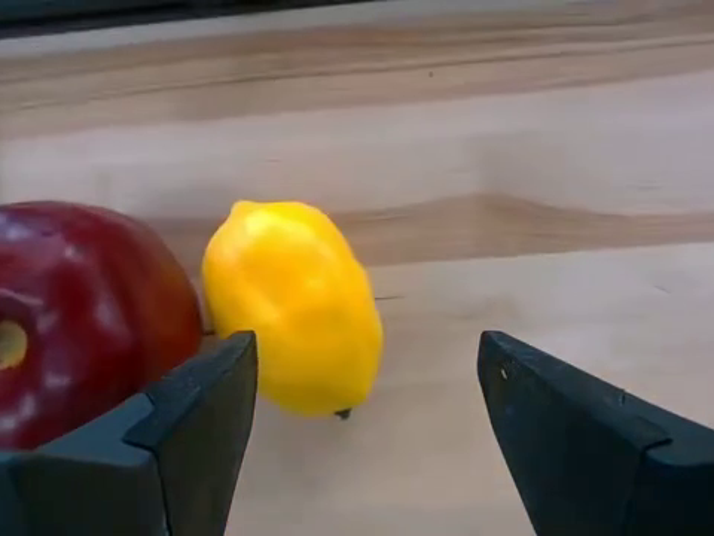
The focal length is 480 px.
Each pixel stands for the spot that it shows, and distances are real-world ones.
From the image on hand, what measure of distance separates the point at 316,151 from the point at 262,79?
0.032 m

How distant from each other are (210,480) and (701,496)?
0.211 ft

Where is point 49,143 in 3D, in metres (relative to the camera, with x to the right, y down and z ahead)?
(-0.113, -0.046, 0.171)

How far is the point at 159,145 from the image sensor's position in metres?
0.172

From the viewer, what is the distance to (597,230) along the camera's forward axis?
17.5cm

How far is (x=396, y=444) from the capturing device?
174mm

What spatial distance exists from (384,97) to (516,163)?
0.172 feet

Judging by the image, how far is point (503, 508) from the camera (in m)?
0.175

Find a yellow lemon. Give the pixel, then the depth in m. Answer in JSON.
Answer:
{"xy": [295, 307], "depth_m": 0.131}

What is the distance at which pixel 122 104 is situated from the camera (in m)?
0.171

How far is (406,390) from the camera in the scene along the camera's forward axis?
174 mm

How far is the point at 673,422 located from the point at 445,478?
0.120 meters

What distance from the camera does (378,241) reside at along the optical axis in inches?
6.83

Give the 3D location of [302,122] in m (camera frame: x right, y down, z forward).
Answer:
(-0.020, -0.052, 0.172)

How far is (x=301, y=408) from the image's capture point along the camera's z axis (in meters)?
0.139

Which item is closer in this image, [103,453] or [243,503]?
[103,453]

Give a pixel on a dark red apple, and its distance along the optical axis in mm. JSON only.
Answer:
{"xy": [29, 322], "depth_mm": 97}

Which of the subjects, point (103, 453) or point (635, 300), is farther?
point (635, 300)

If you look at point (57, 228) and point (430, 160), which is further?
point (430, 160)
